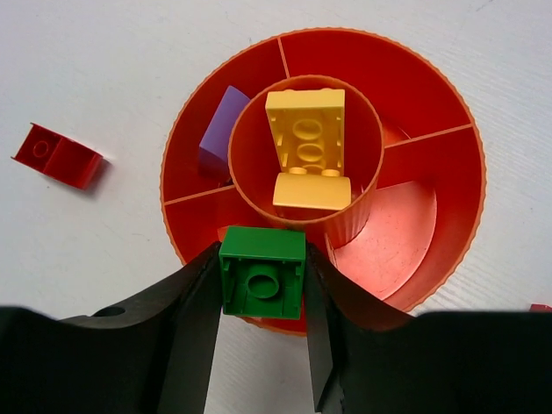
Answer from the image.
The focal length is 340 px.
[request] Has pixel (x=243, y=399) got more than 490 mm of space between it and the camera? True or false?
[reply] False.
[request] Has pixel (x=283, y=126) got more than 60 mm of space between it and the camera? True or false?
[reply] True.
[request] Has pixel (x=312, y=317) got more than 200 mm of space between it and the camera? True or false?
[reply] False.
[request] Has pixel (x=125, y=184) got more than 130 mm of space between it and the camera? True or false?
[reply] True.
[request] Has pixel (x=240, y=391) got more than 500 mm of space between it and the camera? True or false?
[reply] False.
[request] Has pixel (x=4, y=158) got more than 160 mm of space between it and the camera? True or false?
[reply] True.
